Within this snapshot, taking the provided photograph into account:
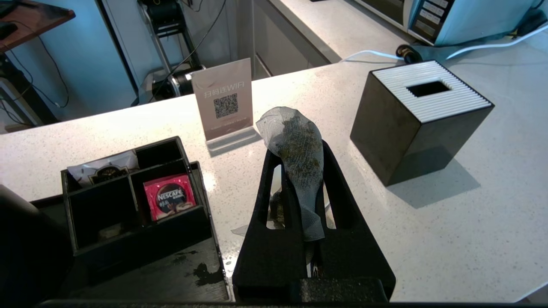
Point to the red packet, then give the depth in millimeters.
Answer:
[169, 201], 414 millimeters

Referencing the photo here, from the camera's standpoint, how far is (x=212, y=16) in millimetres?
1519

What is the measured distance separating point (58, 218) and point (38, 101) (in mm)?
1102

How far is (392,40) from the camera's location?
816mm

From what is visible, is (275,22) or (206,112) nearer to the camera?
(206,112)

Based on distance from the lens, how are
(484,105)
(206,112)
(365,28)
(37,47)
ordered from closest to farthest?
(484,105) → (206,112) → (365,28) → (37,47)

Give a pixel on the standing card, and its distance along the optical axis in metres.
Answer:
(224, 102), 0.501 metres

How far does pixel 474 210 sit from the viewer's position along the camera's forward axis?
461 mm

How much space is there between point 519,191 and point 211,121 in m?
0.561

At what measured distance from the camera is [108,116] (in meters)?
0.590

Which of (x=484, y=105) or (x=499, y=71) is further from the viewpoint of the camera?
(x=499, y=71)

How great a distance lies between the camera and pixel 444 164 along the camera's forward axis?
494 millimetres

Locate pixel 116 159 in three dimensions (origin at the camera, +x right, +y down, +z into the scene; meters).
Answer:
(-0.225, 0.001, 0.398)

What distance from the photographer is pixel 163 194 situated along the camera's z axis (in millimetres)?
415

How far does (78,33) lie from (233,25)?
2.792 ft

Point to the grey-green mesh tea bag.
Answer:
(297, 158)

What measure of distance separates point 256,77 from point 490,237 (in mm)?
1411

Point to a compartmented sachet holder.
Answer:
[128,201]

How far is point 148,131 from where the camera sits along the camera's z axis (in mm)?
565

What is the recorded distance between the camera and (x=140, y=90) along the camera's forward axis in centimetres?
169.4

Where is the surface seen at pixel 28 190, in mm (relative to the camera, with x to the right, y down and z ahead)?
(-416, 53, 471)
